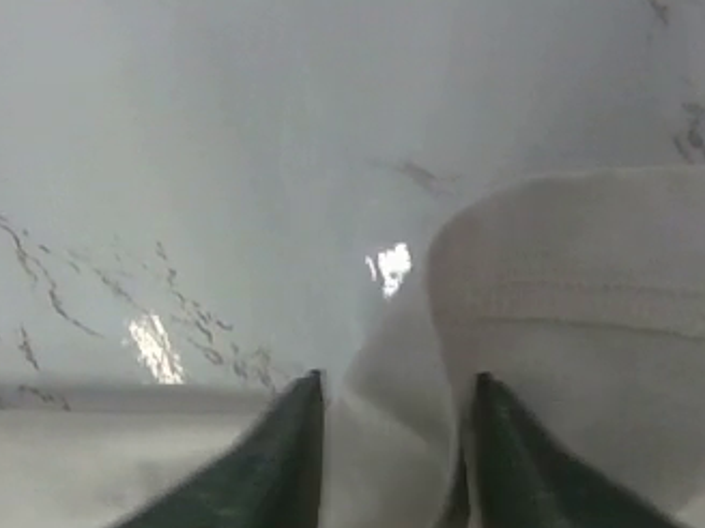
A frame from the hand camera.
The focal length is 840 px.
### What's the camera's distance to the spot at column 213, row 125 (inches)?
6.6

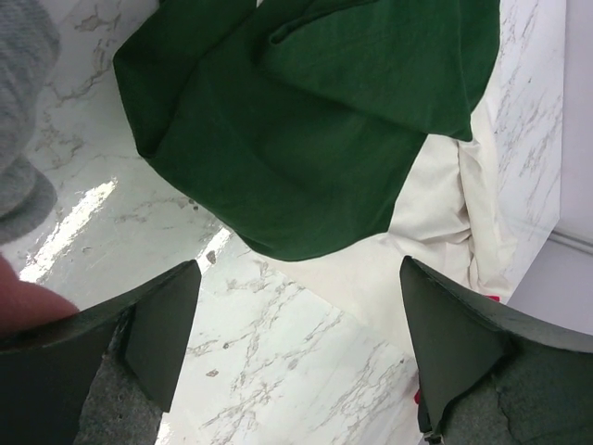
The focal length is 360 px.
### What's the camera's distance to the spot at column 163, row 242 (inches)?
8.4

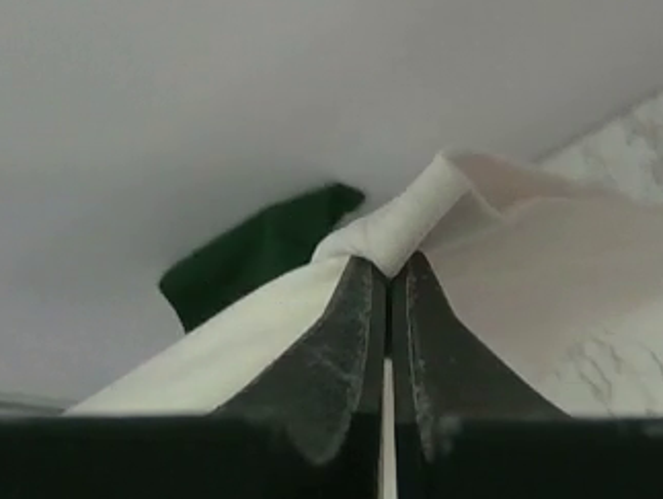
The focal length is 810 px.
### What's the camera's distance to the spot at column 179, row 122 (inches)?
21.3

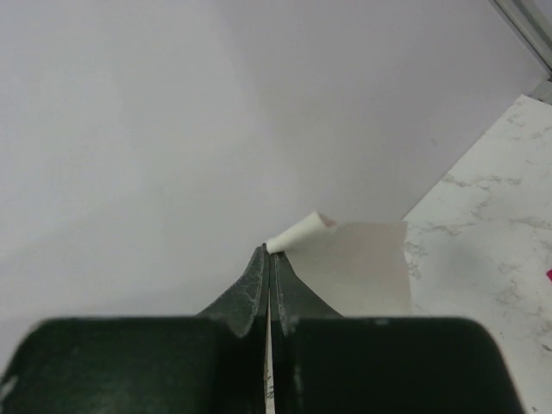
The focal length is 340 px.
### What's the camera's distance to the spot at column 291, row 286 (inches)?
3.9

